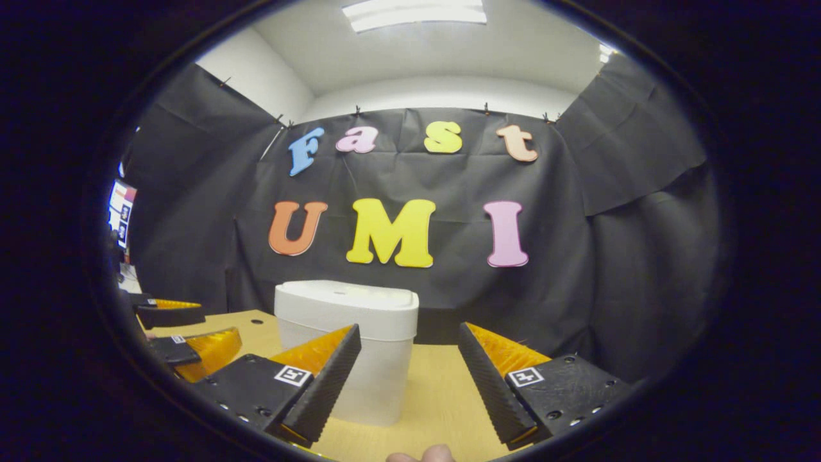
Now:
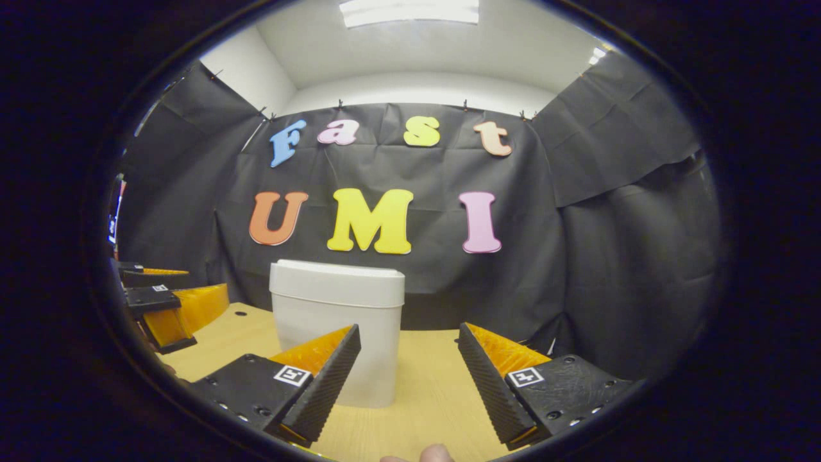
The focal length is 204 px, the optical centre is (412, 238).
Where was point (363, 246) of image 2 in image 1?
[383, 259]
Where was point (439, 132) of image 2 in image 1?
[461, 138]
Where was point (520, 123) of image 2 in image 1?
[544, 126]
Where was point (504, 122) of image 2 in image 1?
[528, 126]
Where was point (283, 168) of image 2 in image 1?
[302, 177]
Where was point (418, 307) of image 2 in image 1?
[438, 323]
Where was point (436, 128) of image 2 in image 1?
[457, 134]
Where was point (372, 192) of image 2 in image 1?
[393, 202]
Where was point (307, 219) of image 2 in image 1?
[327, 229]
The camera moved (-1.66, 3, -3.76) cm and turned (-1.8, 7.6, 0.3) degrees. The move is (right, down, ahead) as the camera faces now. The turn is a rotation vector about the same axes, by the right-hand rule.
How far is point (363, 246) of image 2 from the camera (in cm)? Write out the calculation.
Same point in image 1: (383, 259)
Lens distortion: small
Corrected for the turn = (383, 259) rotated by (1.8, -7.6, -0.3) degrees = (355, 253)
Parallax in x = 355 - 363 = -8 px, too small to triangulate
Estimated depth ≈ 79.8 cm
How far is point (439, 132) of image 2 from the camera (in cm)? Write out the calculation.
Same point in image 1: (461, 138)
Lens distortion: too large to triangulate
Estimated depth ≈ 92.7 cm
